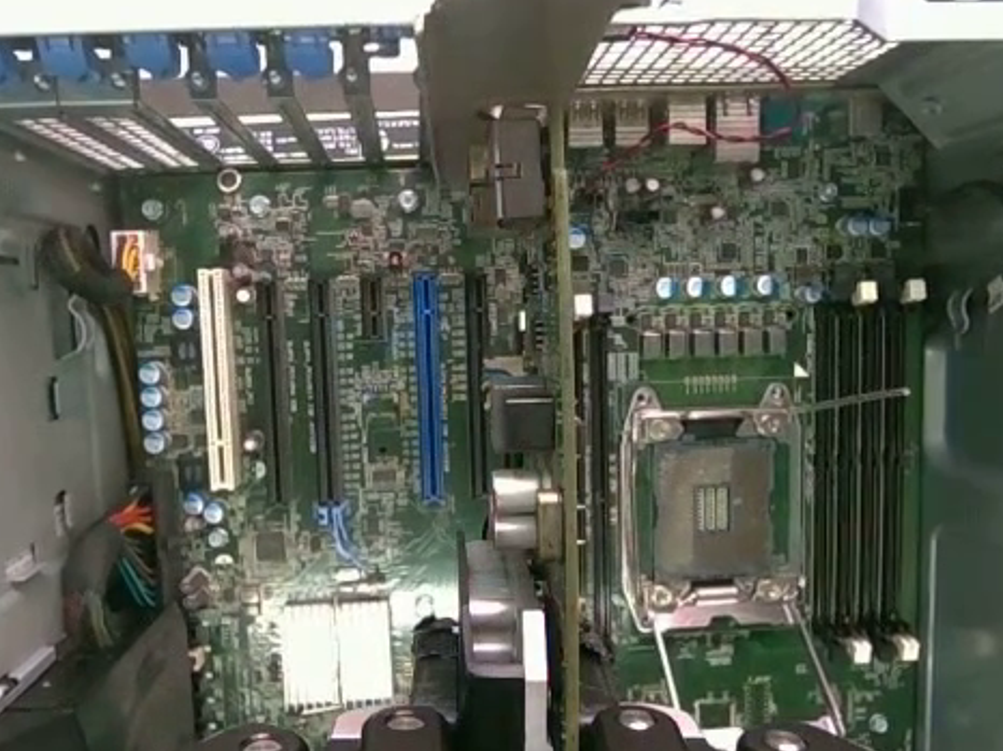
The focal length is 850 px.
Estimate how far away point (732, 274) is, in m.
0.34
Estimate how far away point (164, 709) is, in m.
0.30
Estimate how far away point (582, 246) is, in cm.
33.9
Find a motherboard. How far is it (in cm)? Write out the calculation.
Location: (347, 341)
Opposite edges: (145, 427), (917, 427)
Span in the image = 917 − 145 = 772 px
Real span ≈ 31.6 cm
Depth = focal length × real span / span in the image = 850 × 31.6 / 772 = 34.8 cm
